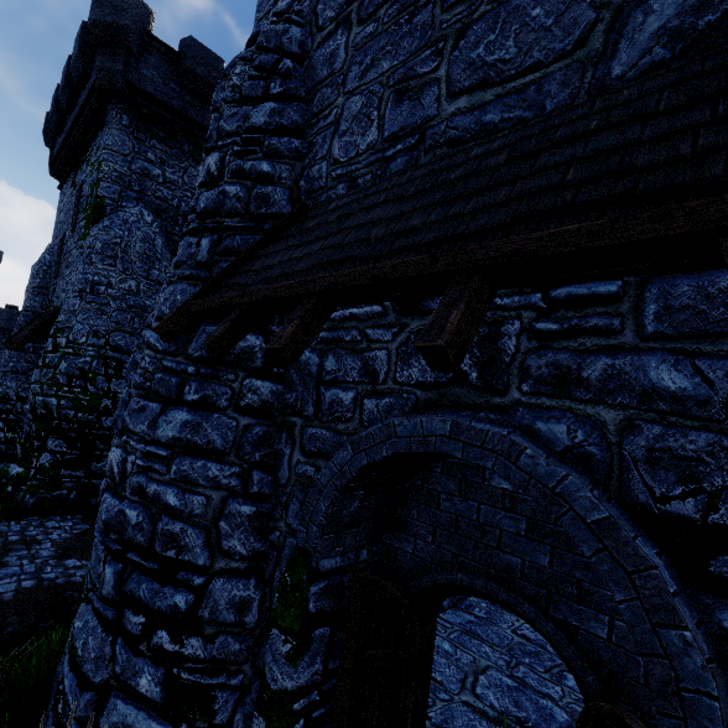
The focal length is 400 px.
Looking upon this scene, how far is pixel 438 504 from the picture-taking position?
4.16 meters

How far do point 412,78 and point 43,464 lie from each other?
570 inches

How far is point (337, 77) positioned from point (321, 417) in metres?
4.07

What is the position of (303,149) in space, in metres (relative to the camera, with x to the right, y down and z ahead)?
(-0.75, -2.71, 5.14)

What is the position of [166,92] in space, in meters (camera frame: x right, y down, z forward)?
(-7.24, -9.96, 15.15)

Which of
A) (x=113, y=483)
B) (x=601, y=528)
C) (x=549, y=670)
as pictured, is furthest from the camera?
(x=549, y=670)

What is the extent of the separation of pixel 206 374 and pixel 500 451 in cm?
355

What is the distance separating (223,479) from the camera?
4511 millimetres

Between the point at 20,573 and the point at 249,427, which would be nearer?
the point at 249,427

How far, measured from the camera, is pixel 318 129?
5.01 m

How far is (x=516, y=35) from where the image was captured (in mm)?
3196

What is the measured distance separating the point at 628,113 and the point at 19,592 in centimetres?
1126

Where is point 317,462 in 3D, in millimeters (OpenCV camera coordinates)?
(-476, 1034, 4104)

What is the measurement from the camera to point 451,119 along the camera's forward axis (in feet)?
11.6

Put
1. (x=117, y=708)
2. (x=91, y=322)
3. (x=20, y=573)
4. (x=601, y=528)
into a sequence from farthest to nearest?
(x=91, y=322)
(x=20, y=573)
(x=117, y=708)
(x=601, y=528)

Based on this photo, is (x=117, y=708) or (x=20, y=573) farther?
(x=20, y=573)

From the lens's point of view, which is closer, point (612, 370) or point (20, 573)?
point (612, 370)

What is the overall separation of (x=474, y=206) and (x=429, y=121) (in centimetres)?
186

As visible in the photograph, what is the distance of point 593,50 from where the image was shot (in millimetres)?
2743

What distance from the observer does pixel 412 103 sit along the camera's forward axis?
391cm

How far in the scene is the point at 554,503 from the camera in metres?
2.38

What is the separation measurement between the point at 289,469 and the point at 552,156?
373 centimetres

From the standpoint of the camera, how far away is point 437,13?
386 cm
